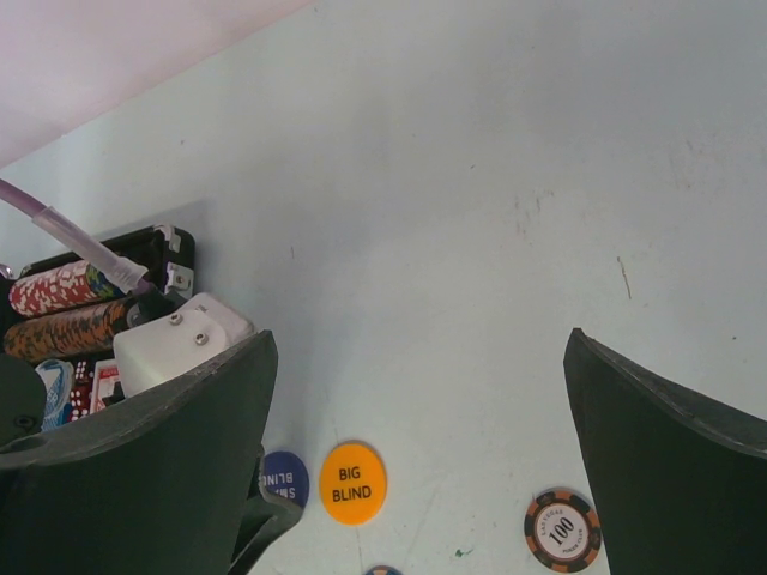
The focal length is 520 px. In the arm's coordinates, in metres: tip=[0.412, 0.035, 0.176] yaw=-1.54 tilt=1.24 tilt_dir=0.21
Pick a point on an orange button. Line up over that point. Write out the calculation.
Orange button: pixel (354, 478)
Spot straight below the gripper: (550, 395)
Gap right in the picture ≈ -0.127 m
Gap up in the picture ≈ -0.047 m
Picture right, in the arm's axes = (cos(yaw), sin(yaw)) = (cos(-1.54), sin(-1.54)) = (0.031, -1.000)
Picture up, in the arm's axes = (-sin(yaw), cos(yaw)) = (1.000, 0.031)
Move = gap right · picture right + gap up · picture up = -0.127 · (0.031, -1.000) + (-0.047) · (1.000, 0.031) = (-0.051, 0.126) m
New position = tip + move = (0.412, 0.035) + (-0.051, 0.126) = (0.361, 0.161) m
Length of the move = √((-0.051)² + 0.126²) = 0.136 m
Already lined up (within 0.02 m)? 0.136 ≥ 0.02, so no
